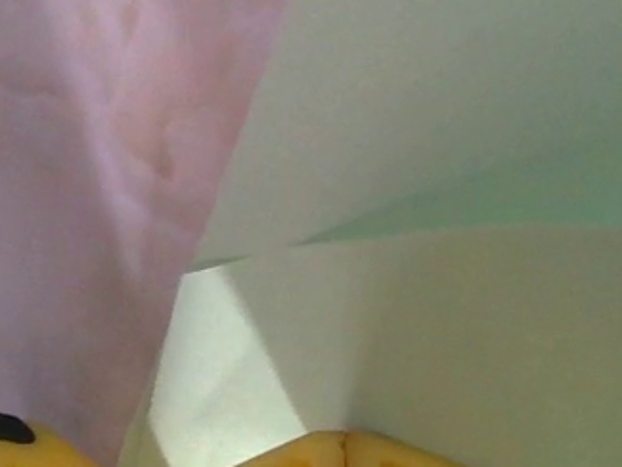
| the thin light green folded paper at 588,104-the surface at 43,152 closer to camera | The thin light green folded paper at 588,104. |
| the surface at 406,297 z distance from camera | 3.3 in. |
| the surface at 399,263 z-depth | 3.2 in. |
